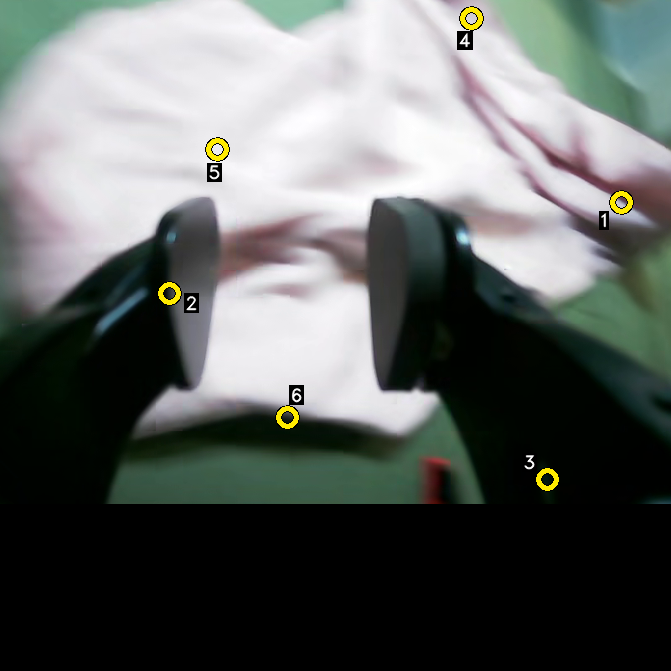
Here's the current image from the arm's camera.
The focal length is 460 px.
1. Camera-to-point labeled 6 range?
~21.8 cm
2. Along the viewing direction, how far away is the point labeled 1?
~47.1 cm
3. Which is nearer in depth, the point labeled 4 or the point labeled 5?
the point labeled 5
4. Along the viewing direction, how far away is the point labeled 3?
~7.0 cm
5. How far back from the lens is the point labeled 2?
~8.6 cm
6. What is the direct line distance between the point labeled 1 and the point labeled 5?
~41.7 cm
